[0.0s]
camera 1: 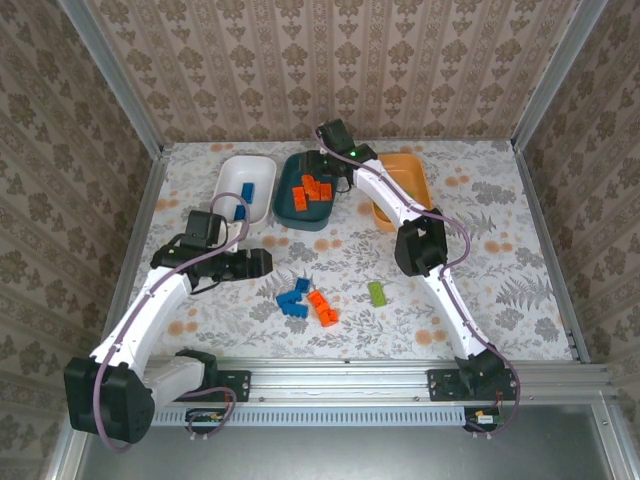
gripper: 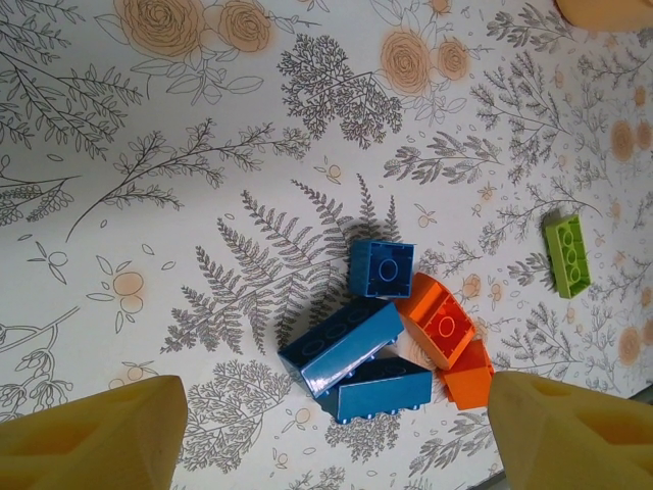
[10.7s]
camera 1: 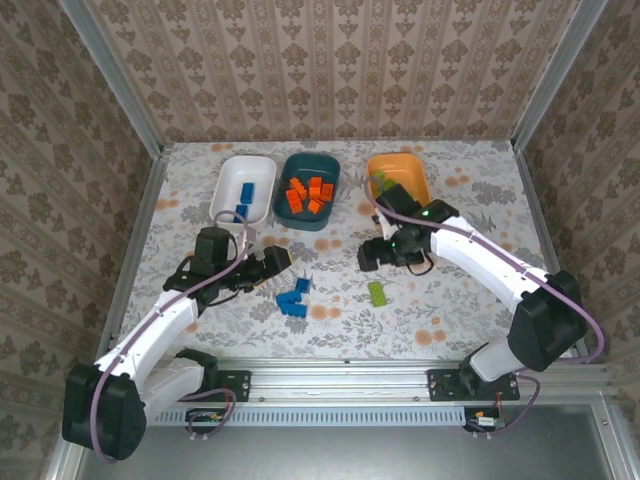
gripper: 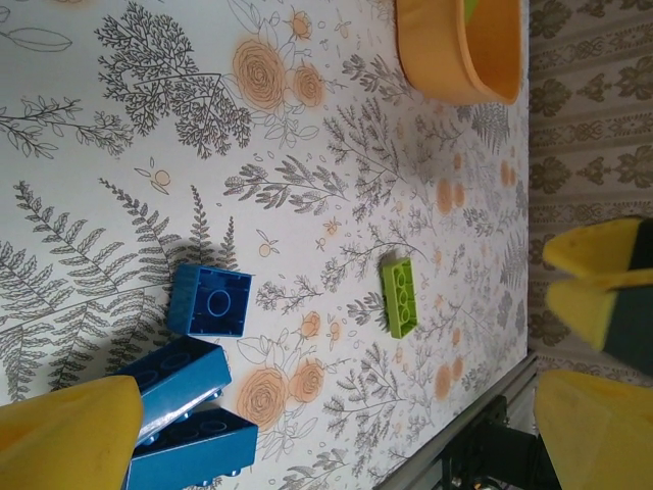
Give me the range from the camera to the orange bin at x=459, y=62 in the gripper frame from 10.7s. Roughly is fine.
314 mm.
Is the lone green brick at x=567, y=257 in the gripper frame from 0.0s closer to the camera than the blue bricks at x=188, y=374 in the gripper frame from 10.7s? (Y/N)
N.
